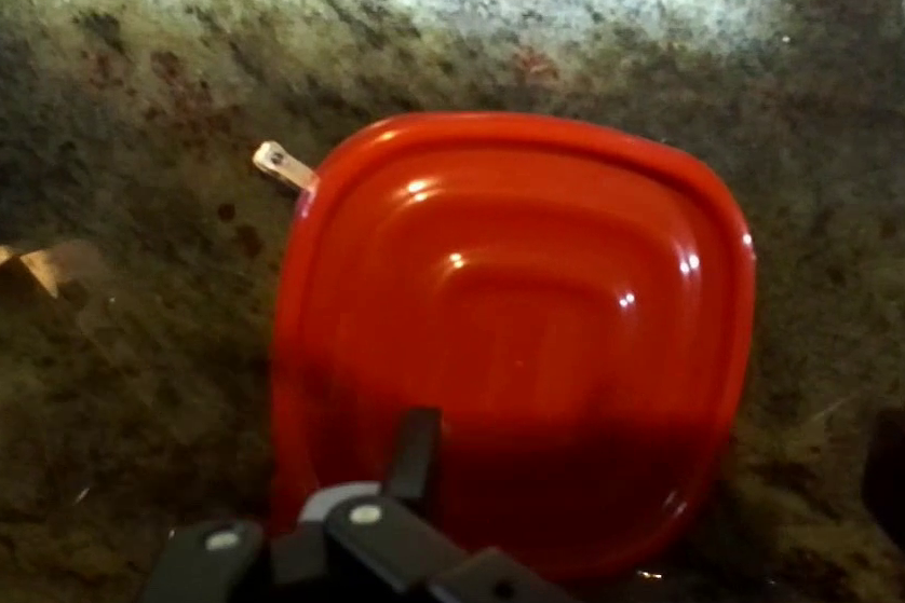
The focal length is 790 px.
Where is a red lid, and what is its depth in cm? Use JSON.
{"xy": [517, 282], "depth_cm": 25.5}
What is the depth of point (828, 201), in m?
0.270
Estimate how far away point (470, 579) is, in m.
0.093
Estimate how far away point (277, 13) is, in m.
0.242
